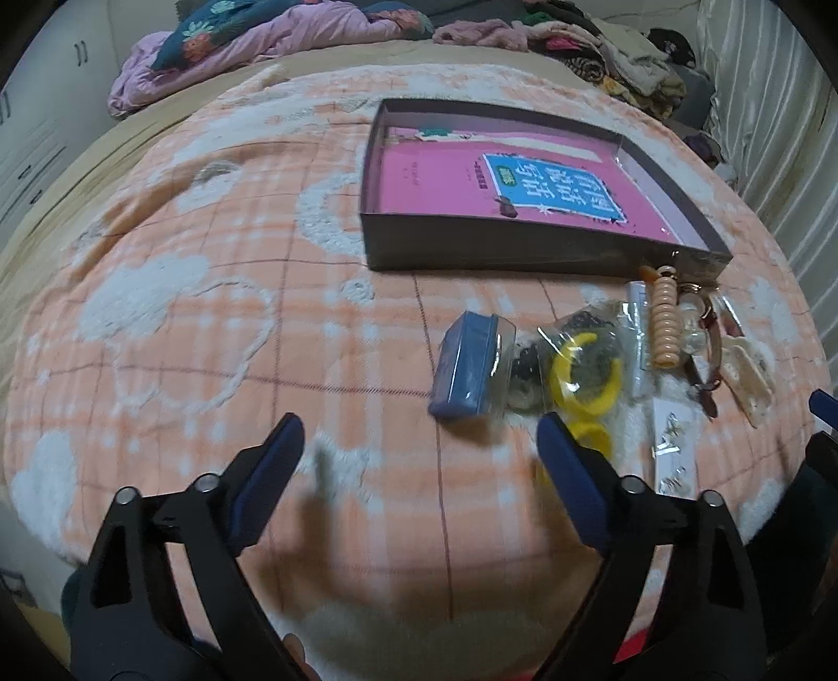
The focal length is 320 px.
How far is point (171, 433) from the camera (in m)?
0.126
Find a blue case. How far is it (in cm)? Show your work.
Pixel: (464, 366)
Endpoints: (464, 420), (481, 314)
Size in the image = √((481 − 464)² + (420 − 314)²) = 107 px
Real size ≈ 4.4 cm
Distance from the camera = focal length × real size / size in the image = 320 × 4.4 / 107 = 13.2 cm
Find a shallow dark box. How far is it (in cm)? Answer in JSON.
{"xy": [502, 251], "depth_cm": 17.4}
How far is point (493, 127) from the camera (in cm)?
30.2
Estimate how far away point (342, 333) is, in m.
0.158
